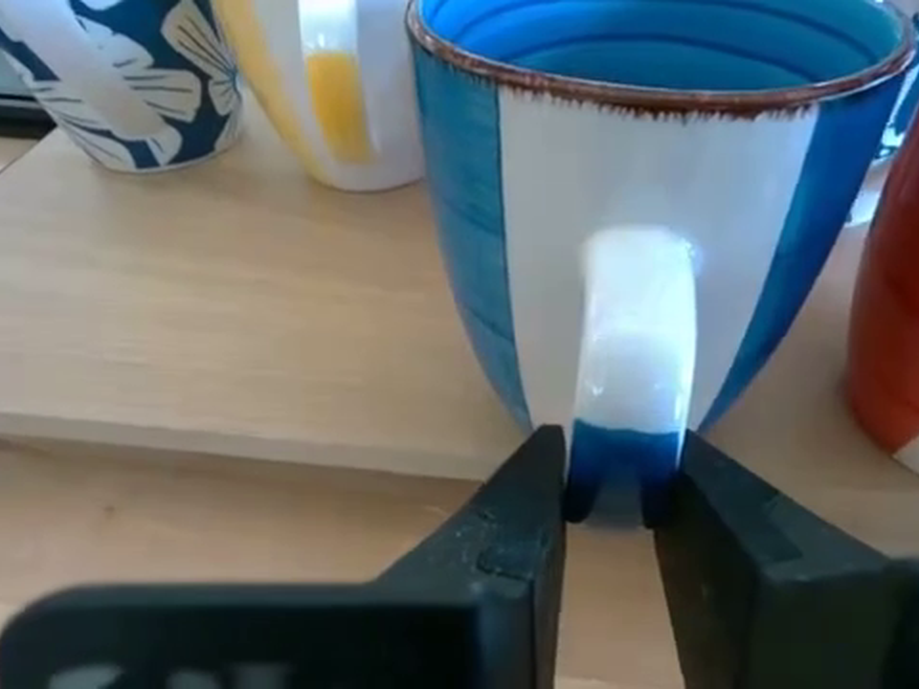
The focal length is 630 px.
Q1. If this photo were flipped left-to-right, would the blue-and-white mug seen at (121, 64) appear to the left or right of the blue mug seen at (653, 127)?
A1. right

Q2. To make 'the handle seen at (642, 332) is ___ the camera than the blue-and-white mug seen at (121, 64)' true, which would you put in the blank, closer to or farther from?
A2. closer to

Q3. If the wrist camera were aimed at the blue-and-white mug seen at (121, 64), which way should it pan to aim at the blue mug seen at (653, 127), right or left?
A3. right

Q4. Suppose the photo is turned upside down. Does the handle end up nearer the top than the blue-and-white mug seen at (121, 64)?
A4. yes

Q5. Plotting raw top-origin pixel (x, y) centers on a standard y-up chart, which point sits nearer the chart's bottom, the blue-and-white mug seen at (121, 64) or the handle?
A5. the blue-and-white mug

